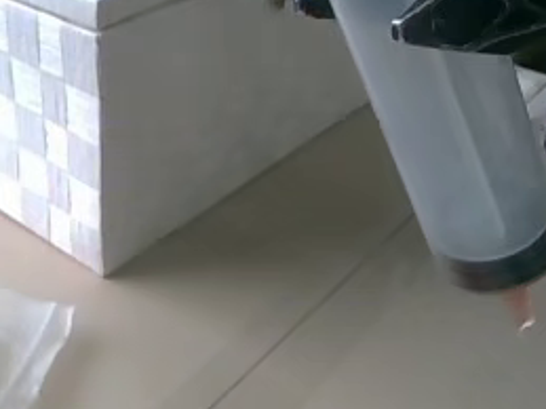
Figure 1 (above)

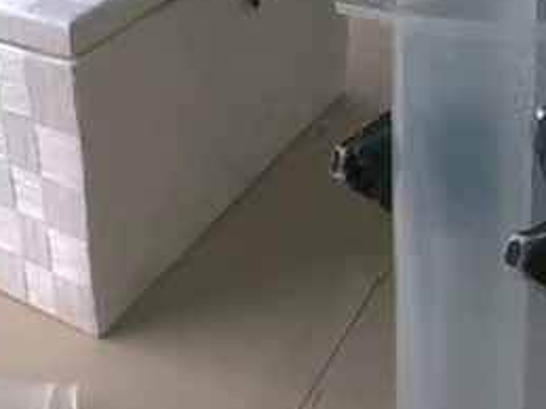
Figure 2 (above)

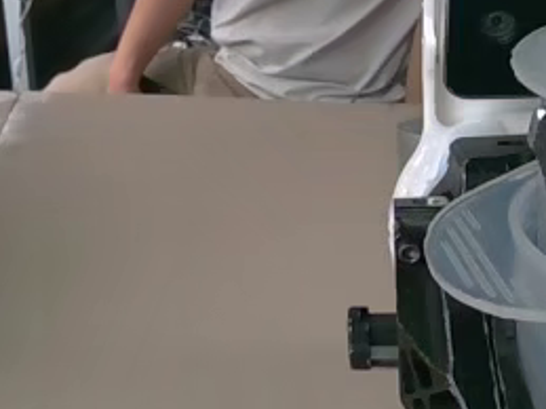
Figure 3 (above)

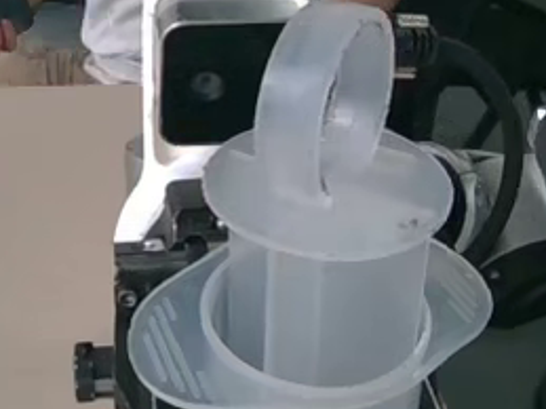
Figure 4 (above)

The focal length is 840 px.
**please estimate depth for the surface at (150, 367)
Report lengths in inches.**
roughly 5.6in

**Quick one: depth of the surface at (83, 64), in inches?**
roughly 40.6in

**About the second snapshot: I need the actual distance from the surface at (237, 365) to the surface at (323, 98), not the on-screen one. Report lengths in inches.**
roughly 9.4in

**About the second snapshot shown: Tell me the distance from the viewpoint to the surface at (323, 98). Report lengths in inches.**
roughly 23.0in

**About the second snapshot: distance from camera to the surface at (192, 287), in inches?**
roughly 17.7in

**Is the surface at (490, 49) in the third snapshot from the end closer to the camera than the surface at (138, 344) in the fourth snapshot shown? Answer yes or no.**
yes

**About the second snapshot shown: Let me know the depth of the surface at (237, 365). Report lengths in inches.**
roughly 16.0in

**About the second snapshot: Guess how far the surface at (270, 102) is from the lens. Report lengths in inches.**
roughly 20.1in

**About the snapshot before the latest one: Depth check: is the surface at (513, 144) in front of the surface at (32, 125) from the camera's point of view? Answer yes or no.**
yes

